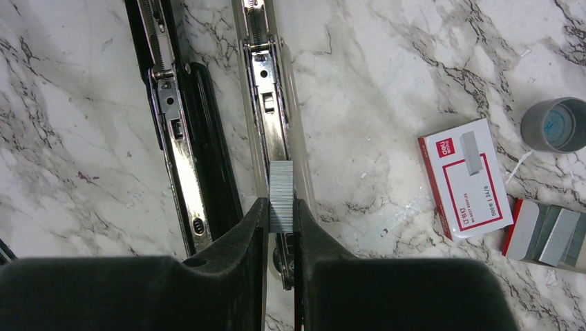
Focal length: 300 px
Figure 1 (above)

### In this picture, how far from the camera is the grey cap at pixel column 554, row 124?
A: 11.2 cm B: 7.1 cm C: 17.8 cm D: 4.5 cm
C

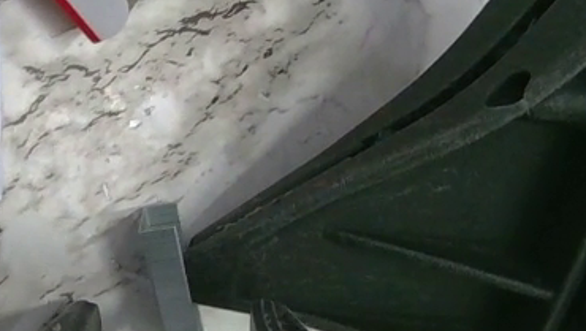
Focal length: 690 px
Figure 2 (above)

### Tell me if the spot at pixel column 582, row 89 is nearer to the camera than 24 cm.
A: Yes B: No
A

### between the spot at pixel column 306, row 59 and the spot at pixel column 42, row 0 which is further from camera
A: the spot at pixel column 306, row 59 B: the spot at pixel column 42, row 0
A

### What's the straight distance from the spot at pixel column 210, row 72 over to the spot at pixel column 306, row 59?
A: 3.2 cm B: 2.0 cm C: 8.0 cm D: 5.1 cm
A

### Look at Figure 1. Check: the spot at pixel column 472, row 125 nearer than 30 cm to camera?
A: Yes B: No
A

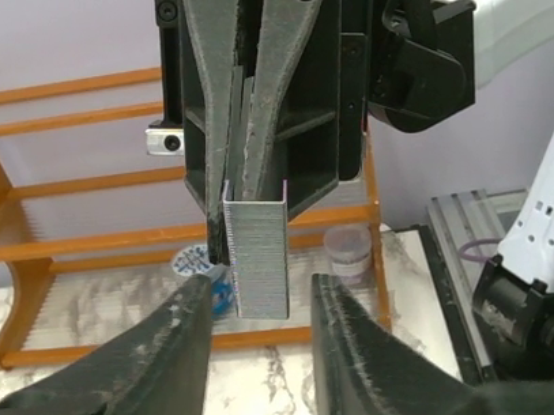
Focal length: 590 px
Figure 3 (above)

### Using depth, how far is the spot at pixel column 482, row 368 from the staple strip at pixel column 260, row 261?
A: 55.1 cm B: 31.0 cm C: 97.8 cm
A

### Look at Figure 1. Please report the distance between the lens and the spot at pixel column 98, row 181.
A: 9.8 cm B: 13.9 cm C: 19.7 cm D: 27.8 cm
C

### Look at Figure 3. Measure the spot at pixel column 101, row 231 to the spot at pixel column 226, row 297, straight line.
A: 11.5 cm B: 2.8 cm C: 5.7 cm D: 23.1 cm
D

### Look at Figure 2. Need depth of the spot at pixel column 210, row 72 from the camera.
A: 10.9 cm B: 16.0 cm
B

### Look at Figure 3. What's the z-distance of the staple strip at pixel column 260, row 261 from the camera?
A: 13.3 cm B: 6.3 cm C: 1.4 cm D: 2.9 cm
A

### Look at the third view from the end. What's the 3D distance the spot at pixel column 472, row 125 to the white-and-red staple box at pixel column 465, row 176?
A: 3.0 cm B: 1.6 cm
A

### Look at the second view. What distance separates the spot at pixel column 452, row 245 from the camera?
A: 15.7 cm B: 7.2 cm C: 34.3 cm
A

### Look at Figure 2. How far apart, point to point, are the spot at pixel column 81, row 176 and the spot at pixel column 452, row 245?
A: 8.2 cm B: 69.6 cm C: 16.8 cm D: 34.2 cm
A

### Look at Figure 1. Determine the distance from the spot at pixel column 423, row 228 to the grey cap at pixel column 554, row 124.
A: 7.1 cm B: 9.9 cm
B

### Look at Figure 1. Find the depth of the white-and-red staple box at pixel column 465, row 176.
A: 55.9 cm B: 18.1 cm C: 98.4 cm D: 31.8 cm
B

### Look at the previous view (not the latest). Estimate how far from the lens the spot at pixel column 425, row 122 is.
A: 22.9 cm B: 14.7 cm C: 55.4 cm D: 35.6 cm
B

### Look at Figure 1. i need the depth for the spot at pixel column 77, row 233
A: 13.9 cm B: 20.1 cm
B

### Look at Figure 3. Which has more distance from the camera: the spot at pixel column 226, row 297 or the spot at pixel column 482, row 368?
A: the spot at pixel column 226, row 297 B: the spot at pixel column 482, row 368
A

